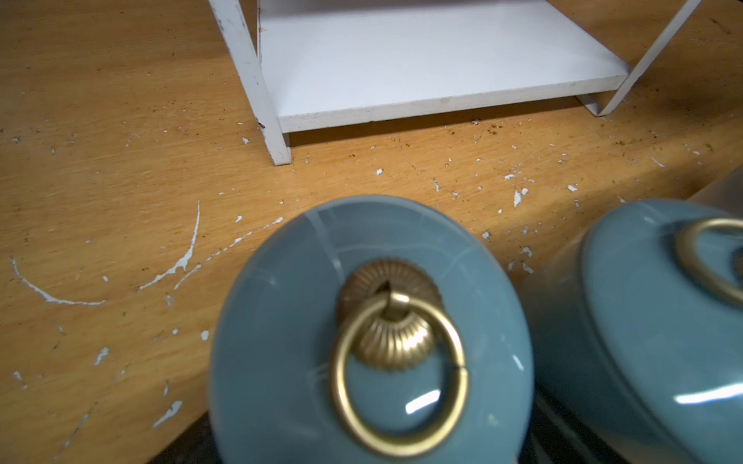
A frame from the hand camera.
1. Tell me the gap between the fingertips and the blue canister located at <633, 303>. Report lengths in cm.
7.7 cm
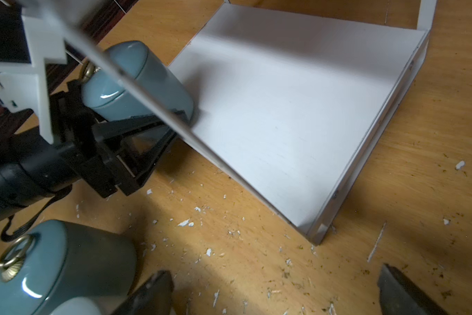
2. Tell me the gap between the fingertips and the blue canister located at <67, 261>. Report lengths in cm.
19.1 cm
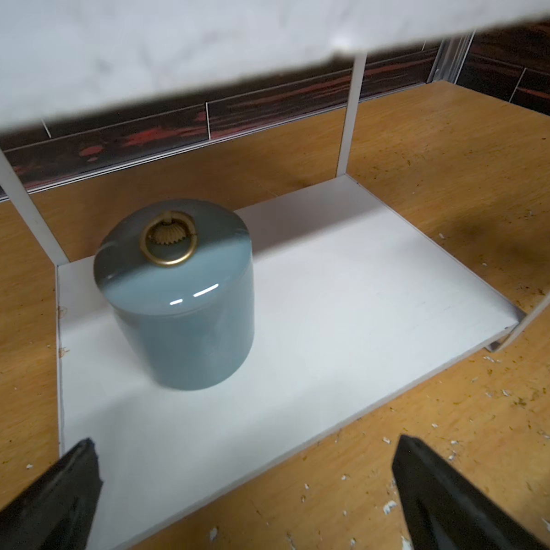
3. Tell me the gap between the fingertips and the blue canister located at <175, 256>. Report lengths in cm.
7.2 cm
